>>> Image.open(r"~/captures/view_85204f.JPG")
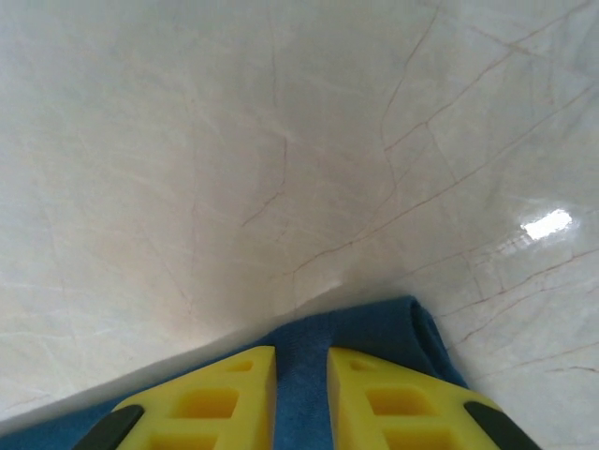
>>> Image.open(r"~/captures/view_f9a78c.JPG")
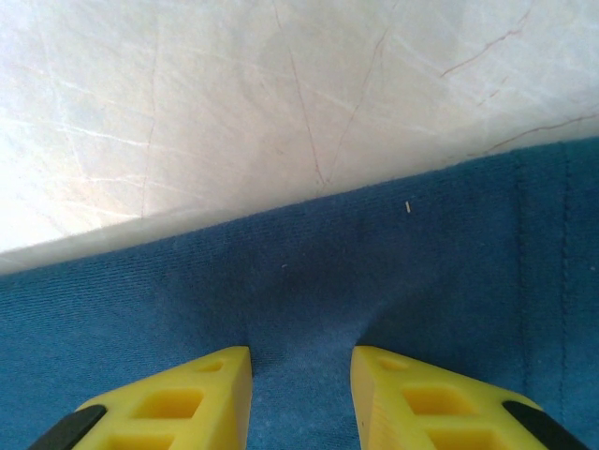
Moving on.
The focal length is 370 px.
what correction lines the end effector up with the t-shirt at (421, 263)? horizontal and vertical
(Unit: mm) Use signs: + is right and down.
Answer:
24, -33
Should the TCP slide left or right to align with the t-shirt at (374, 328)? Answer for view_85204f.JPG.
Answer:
right
